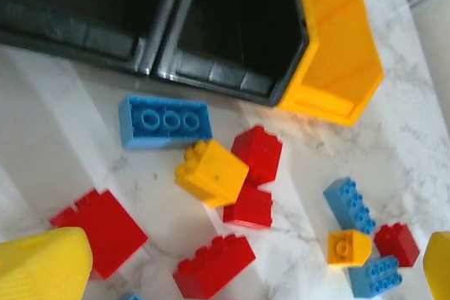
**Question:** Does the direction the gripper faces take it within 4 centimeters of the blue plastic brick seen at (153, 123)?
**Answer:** No.

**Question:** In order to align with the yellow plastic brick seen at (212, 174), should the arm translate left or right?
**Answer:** Left.

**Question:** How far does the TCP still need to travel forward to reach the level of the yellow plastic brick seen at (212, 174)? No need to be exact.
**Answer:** About 13 centimeters.

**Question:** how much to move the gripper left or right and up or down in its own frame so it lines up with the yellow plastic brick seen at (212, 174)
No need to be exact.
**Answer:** Left 3 centimeters, then down 6 centimeters.

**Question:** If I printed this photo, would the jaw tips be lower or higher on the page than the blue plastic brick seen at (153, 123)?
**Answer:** Lower.

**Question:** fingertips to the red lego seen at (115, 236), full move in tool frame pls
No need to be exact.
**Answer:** Left 8 centimeters, then down 6 centimeters, then forward 6 centimeters.

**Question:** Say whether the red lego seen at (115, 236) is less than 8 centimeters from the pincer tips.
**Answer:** No.

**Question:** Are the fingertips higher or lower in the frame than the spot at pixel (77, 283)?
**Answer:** Higher.

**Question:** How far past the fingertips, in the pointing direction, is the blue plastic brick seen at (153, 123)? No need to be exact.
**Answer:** About 14 centimeters.

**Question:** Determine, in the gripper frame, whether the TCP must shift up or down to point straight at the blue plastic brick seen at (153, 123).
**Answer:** Down.

